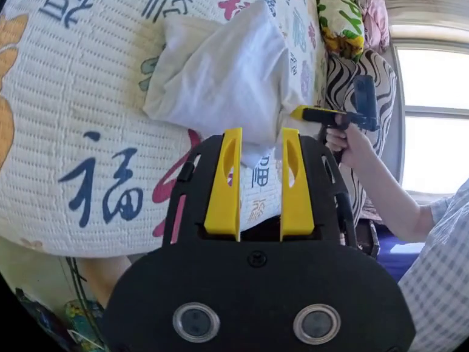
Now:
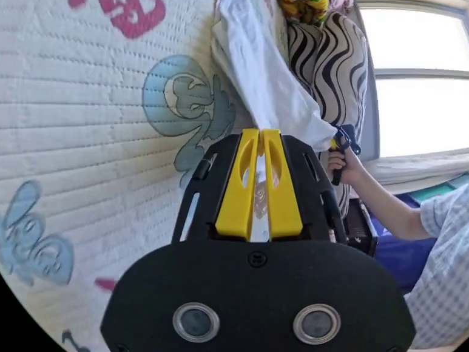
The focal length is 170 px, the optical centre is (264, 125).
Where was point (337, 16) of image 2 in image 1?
[370, 52]
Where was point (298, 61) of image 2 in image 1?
[334, 88]
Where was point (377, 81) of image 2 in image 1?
[407, 117]
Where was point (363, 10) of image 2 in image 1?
[400, 51]
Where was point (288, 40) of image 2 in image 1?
[327, 70]
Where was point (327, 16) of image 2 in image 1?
[362, 53]
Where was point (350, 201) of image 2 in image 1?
[363, 220]
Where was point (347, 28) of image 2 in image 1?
[377, 62]
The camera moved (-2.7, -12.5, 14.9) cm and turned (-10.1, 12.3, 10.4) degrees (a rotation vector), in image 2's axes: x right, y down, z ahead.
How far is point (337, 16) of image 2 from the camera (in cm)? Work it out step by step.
Same point in image 1: (370, 52)
Lens distortion: too large to triangulate
Depth ~ 75.0 cm
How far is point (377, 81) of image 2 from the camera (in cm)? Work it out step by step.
Same point in image 1: (407, 117)
Lens distortion: too large to triangulate
Depth ~ 121.8 cm
